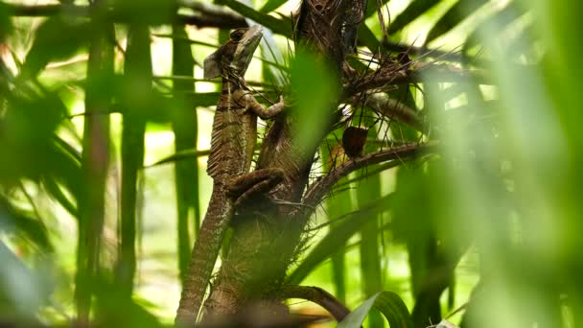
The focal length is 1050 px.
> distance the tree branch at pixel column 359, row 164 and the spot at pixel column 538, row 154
56.3 cm.
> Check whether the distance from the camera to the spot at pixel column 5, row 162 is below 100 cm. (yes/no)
Yes.
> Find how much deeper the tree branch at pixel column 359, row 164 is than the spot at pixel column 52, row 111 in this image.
54.2 cm.
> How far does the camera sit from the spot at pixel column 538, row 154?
54.7 cm.
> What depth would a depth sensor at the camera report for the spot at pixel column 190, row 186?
154.6 cm.
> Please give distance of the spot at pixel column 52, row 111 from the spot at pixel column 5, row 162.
3.7 cm.
